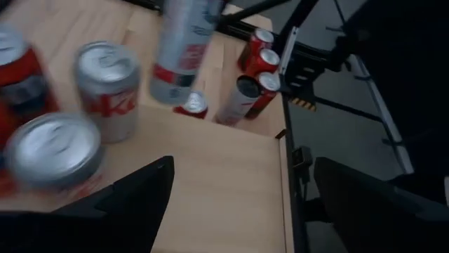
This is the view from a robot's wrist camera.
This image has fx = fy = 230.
The silver Diet Coke can at pixel (245, 93) lies roughly 33.7 cm from the fingertips.
